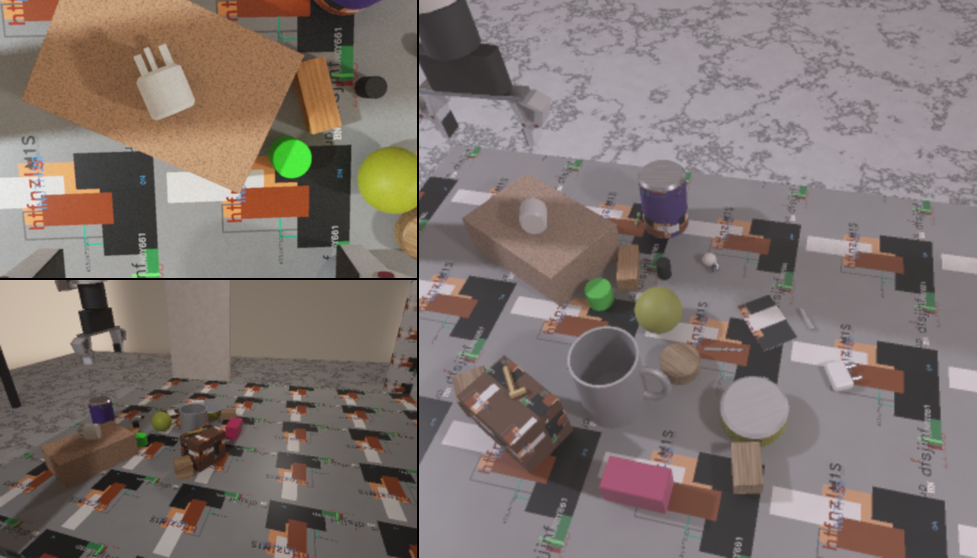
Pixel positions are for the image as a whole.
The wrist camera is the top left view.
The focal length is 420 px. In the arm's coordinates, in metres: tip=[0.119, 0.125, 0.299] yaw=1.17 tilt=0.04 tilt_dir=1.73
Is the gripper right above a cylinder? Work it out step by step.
Cylinder: at (290, 157)
Going straight down, the gripper lands at: (206, 164)
Gap right in the picture ~ 0.082 m
Gap up in the picture ~ -0.001 m
Picture right, in the arm's axes = (cos(yaw), sin(yaw)) = (cos(1.17), sin(1.17)) = (0.390, 0.921)
Picture up, in the arm's axes = (-sin(yaw), cos(yaw)) = (-0.921, 0.390)
Move = gap right * picture right + gap up * picture up = 0.082 * (0.390, 0.921) + (-0.001) * (-0.921, 0.390) = (0.033, 0.075) m
New position = tip + move = (0.119, 0.125) + (0.033, 0.075) = (0.152, 0.200) m
Length of the move = sqrt(0.033**2 + 0.075**2) = 0.082 m
Lined up (within 0.02 m)? 0.082 >= 0.02, so no
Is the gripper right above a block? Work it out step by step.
Block: at (316, 96)
Going straight down, the gripper lands at: (206, 164)
Gap right in the picture ~ 0.109 m
Gap up in the picture ~ 0.058 m
Picture right, in the arm's axes = (cos(yaw), sin(yaw)) = (cos(1.17), sin(1.17)) = (0.390, 0.921)
Picture up, in the arm's axes = (-sin(yaw), cos(yaw)) = (-0.921, 0.390)
Move = gap right * picture right + gap up * picture up = 0.109 * (0.390, 0.921) + 0.058 * (-0.921, 0.390) = (-0.011, 0.123) m
New position = tip + move = (0.119, 0.125) + (-0.011, 0.123) = (0.108, 0.248) m
Length of the move = sqrt((-0.011)**2 + 0.123**2) = 0.123 m
Lined up (within 0.02 m)? 0.123 >= 0.02, so no
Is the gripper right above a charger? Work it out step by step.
Charger: at (163, 85)
Going straight down, the gripper lands at: (206, 164)
Gap right in the picture ~ -0.031 m
Gap up in the picture ~ 0.070 m
Picture right, in the arm's axes = (cos(yaw), sin(yaw)) = (cos(1.17), sin(1.17)) = (0.390, 0.921)
Picture up, in the arm's axes = (-sin(yaw), cos(yaw)) = (-0.921, 0.390)
Move = gap right * picture right + gap up * picture up = -0.031 * (0.390, 0.921) + 0.070 * (-0.921, 0.390) = (-0.077, -0.001) m
New position = tip + move = (0.119, 0.125) + (-0.077, -0.001) = (0.042, 0.124) m
Length of the move = sqrt((-0.077)**2 + (-0.001)**2) = 0.077 m
Lined up (within 0.02 m)? 0.077 >= 0.02, so no
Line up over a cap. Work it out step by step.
Cap: at (371, 87)
Going straight down, the gripper lands at: (206, 164)
Gap right in the picture ~ 0.161 m
Gap up in the picture ~ 0.067 m
Picture right, in the arm's axes = (cos(yaw), sin(yaw)) = (cos(1.17), sin(1.17)) = (0.390, 0.921)
Picture up, in the arm's axes = (-sin(yaw), cos(yaw)) = (-0.921, 0.390)
Move = gap right * picture right + gap up * picture up = 0.161 * (0.390, 0.921) + 0.067 * (-0.921, 0.390) = (0.001, 0.174) m
New position = tip + move = (0.119, 0.125) + (0.001, 0.174) = (0.120, 0.299) m
Length of the move = sqrt(0.001**2 + 0.174**2) = 0.174 m
Lined up before the move (within 0.02 m)? 0.174 >= 0.02, so no
